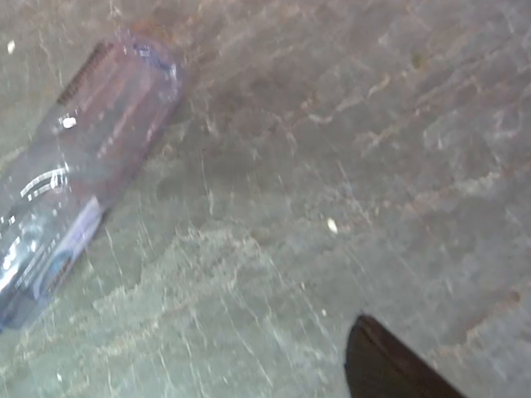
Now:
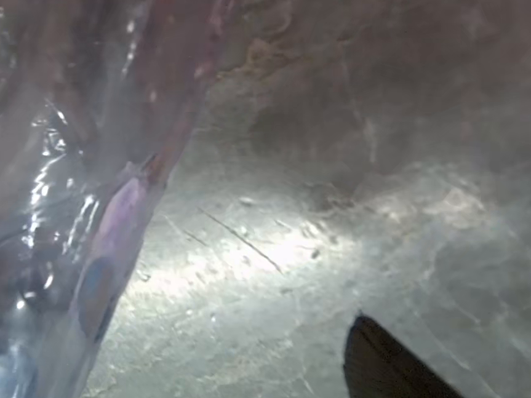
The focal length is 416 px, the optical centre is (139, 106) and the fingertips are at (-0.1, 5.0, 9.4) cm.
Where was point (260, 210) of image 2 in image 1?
[155, 229]
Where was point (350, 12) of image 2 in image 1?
[207, 140]
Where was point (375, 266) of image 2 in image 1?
[207, 273]
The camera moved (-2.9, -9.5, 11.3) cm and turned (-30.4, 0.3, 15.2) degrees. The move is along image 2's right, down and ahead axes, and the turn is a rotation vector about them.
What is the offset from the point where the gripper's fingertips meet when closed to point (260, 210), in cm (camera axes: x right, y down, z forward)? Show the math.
Match in image 1: (155, 229)
Lens distortion: small
Without the rotation = (155, 229) rotated by (30.4, -0.3, -15.2) degrees = (154, -3)
Shift in y = -3 - 210 = -213 px
Pixels from centre = -3 - 106 = -109 px
Depth = (focal length × move down - pixels from centre × move ahead) / shift = (416 × (-9.5) - (-109) × 11.3) / (-213) = (-3952 - (-1231.7)) / (-213) = -2720.3 / (-213) = 12.8 cm
Right of the camera ≈ 3.7 cm
Down from the camera ≈ 3.0 cm
From the fingertips = (right, down, depth) - fingertips = (3.7, 3.0, 12.8) - (-0.1, 5.0, 9.4) = (3.8, -2.0, 3.4) cm
If I closed now, would that point be between the fingertips? no
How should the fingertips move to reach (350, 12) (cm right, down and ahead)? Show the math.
Match in image 1: (207, 140)
Lens distortion: small
Without the rotation = (207, 140) rotated by (30.4, -0.3, -15.2) degrees = (188, -114)
Shift in x = 188 - 350 = -162 px
Pixels from centre = 188 - 139 = 49 px
Depth = (focal length × move right - pixels from centre × move ahead) / shift = (416 × (-2.9) - 49 × 11.3) / (-162) = (-1206.4 - 553.7) / (-162) = -1760.1 / (-162) = 10.9 cm
Right of the camera ≈ 5.5 cm
Down from the camera ≈ -2.3 cm
From the fingertips = (right, down, depth) - fingertips = (5.5, -2.3, 10.9) - (-0.1, 5.0, 9.4) = (5.6, -7.3, 1.5) cm
If I closed now, would that point be between the fingertips? no
